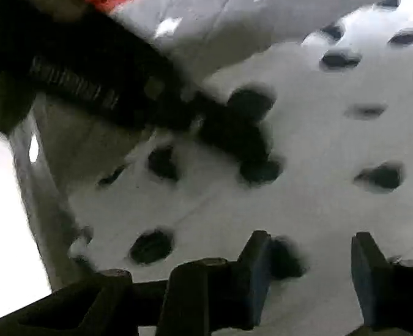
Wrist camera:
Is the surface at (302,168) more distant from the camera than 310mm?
No.
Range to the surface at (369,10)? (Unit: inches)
12.1in.
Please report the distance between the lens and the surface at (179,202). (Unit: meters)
0.214m.
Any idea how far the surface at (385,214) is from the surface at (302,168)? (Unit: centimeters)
4.6cm.
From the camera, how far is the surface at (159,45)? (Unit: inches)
13.7in.
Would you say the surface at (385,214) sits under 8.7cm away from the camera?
No.
